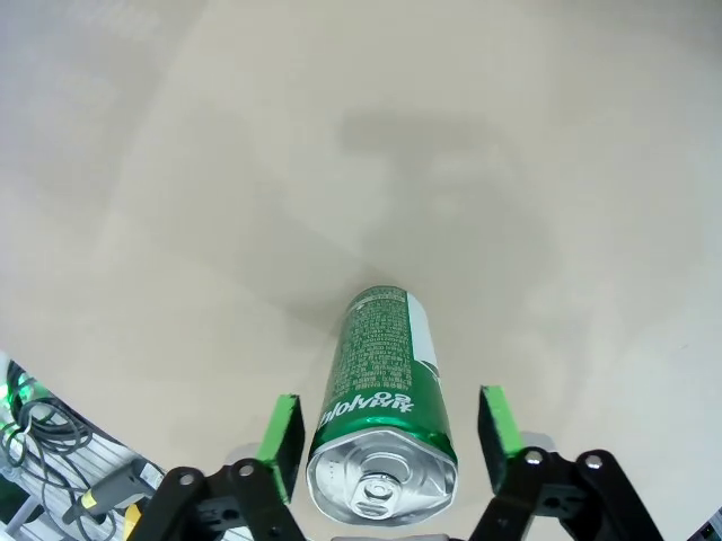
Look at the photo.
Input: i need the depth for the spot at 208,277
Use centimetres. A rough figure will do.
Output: Somewhere near 23 centimeters.
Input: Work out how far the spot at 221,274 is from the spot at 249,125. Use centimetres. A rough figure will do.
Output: 9 centimeters or so.
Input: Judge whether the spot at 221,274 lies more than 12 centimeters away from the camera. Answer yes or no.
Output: yes
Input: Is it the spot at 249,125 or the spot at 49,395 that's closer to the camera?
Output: The spot at 249,125 is nearer the lens.
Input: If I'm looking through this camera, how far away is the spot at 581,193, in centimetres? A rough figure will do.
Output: Around 21 centimeters.
